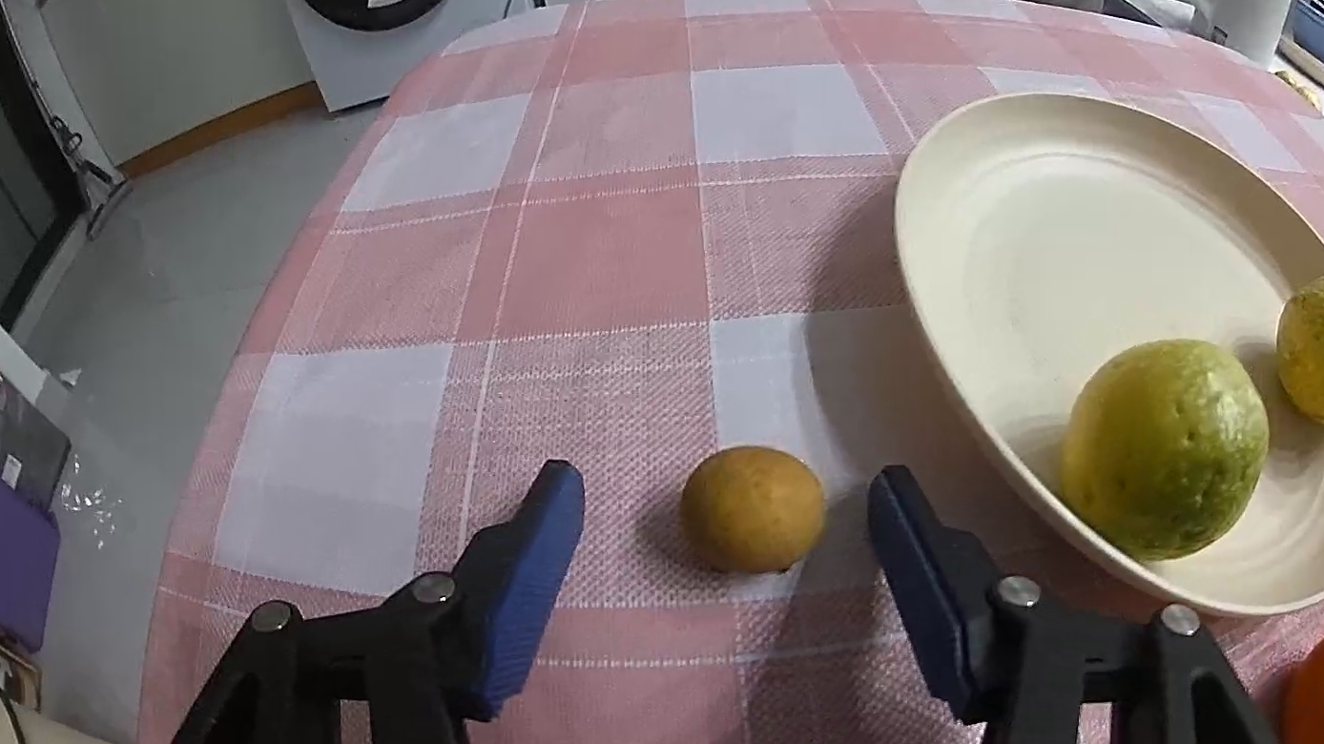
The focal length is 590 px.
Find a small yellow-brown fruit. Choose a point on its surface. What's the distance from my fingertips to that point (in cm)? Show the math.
Where the fingertips would meet: at (721, 472), depth ≈ 13.1 cm
Small yellow-brown fruit: at (752, 504), depth ≈ 10.2 cm
Ahead = object depth - fingertip depth = 10.2 - 13.1 = -2.9 cm
Right of the fingertips ≈ 0.6 cm
Down from the fingertips ≈ -0.1 cm
Total distance = √(ahead² + right² + down²) = √((-2.9)² + 0.6² + (-0.1)²) = 3.0 cm
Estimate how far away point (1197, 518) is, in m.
0.077
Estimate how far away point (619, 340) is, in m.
0.156
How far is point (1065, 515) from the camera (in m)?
0.090
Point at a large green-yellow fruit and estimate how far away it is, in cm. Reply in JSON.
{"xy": [1166, 444], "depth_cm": 8.1}
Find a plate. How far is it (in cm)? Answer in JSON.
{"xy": [1065, 232], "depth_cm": 16.8}
